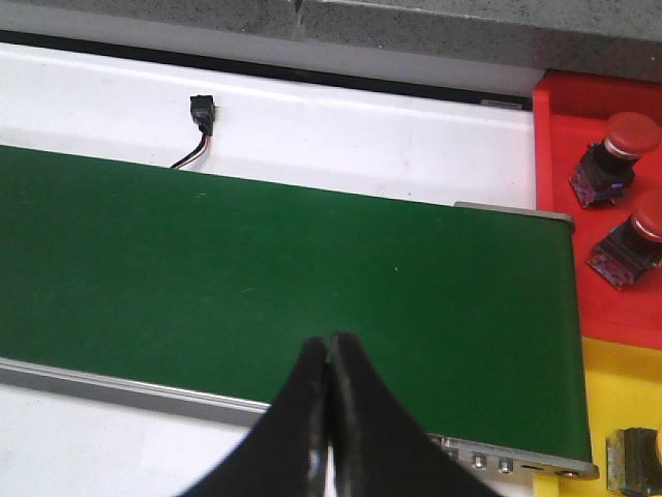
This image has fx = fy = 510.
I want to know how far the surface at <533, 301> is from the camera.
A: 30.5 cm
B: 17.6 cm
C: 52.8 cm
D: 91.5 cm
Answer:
A
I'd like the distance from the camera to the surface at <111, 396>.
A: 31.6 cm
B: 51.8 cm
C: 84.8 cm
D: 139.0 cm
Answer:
A
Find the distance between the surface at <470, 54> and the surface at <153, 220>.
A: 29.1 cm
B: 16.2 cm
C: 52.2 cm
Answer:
A
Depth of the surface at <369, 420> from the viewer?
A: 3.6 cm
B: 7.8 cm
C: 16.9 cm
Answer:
B
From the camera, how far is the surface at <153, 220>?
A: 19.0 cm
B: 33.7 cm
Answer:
B
